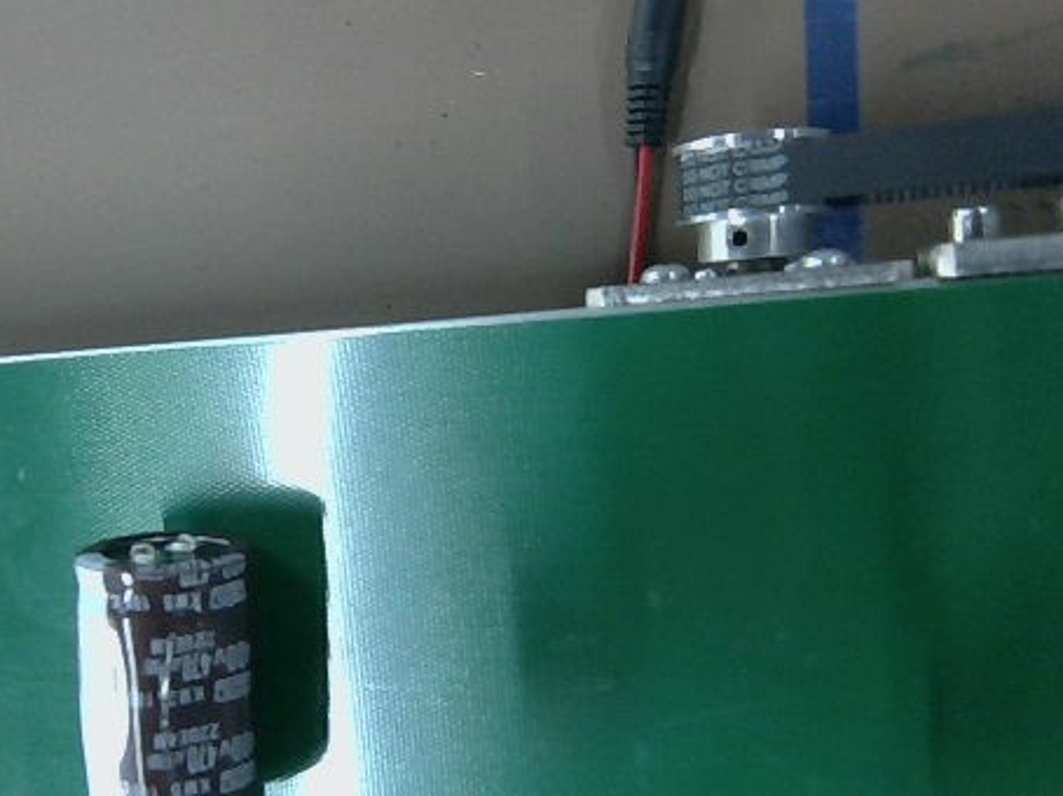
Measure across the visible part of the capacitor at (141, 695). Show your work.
Physical size ≈ 2.9 cm
Opposite edges: (80, 700), (248, 689)
Size in pixels = √((248 - 80)² + (700 - 689)²) = 168 px
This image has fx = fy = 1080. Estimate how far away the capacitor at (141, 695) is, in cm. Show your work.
Depth = focal length × physical size / size in pixels = 1080 × 2.9 / 168 = 18.6 cm
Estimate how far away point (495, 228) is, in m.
0.242
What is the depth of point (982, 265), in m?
0.155
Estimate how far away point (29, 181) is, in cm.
27.7
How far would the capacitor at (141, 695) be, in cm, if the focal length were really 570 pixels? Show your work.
Depth = focal length × physical size / size in pixels = 570 × 2.9 / 168 = 9.8 cm
